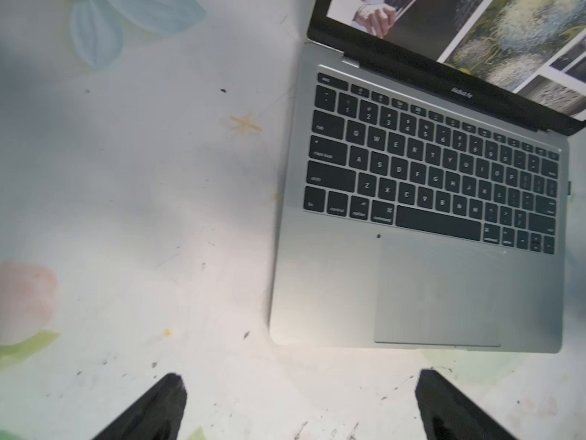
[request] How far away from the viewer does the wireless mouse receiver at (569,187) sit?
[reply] 26.8 centimetres
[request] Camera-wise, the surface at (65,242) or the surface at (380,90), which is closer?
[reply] the surface at (65,242)
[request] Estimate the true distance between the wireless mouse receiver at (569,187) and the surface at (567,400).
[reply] 21.7 centimetres
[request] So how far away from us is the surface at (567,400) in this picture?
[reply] 24.5 centimetres
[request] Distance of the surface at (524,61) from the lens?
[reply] 20.0 centimetres
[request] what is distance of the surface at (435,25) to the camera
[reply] 18.5 centimetres
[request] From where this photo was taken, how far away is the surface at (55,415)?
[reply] 14.7 centimetres
